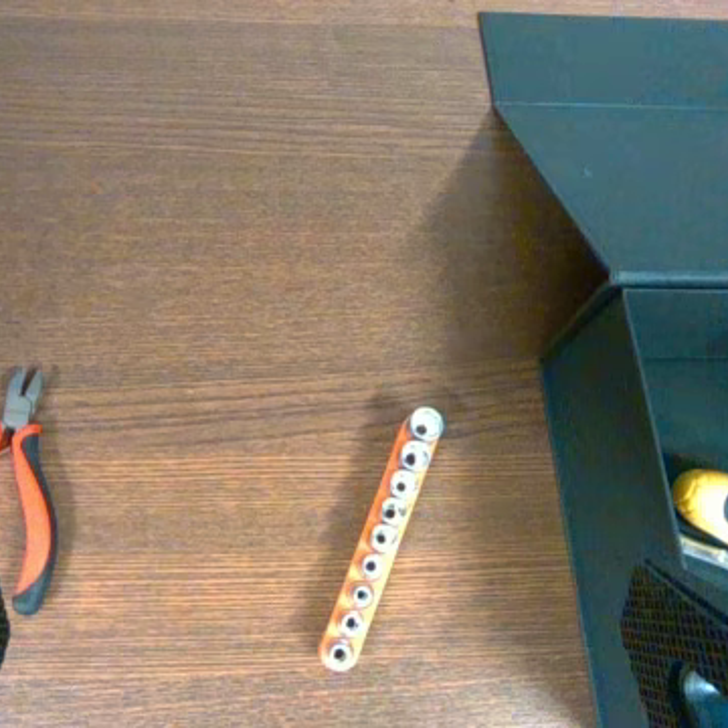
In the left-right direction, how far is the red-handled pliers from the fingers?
Left by 0.141 meters.
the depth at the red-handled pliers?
0.299 meters.
